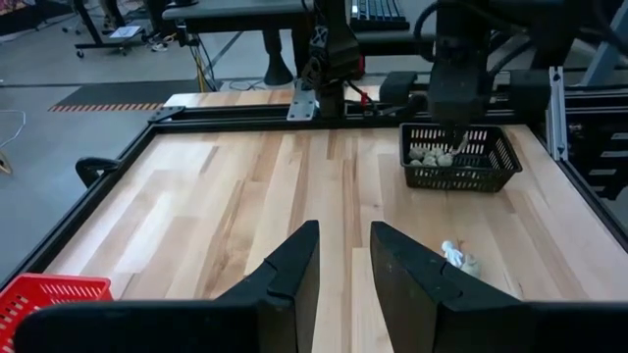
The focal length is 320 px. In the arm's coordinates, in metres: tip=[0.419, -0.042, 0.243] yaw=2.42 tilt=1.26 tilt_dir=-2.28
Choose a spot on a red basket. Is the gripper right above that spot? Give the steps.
Red basket: pixel (35, 290)
Spot straight below the gripper: below the picture
Error right in the picture ≈ -0.330 m
Error up in the picture ≈ 0.122 m
Picture right, in the arm's axes = (cos(yaw), sin(yaw)) = (cos(2.42), sin(2.42)) = (-0.751, 0.661)
Picture up, in the arm's axes = (-sin(yaw), cos(yaw)) = (-0.661, -0.751)
Move = error right · picture right + error up · picture up = -0.330 · (-0.751, 0.661) + 0.122 · (-0.661, -0.751) = (0.167, -0.310) m
Goal = tip + move = (0.419, -0.042) + (0.167, -0.310) = (0.586, -0.352) m
Length of the move = √(0.167² + (-0.310)²) = 0.352 m
Lined up (within 0.02 m)? 0.352 ≥ 0.02, so no
